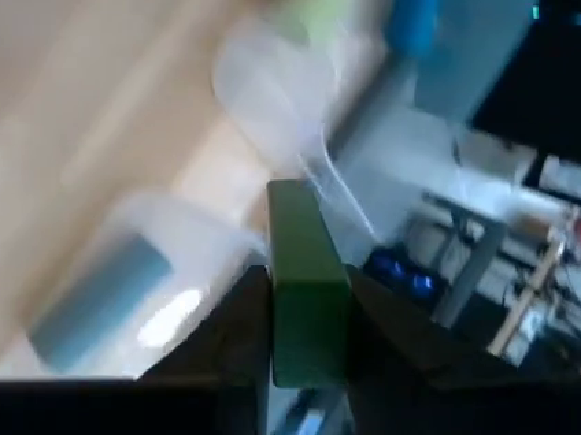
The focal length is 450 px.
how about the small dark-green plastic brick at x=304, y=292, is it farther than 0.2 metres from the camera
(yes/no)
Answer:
No
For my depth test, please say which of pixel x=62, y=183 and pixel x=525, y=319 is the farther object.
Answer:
Pixel x=525, y=319
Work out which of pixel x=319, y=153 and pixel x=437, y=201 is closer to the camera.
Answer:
Pixel x=319, y=153
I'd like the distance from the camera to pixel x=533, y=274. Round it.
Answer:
3.9 metres
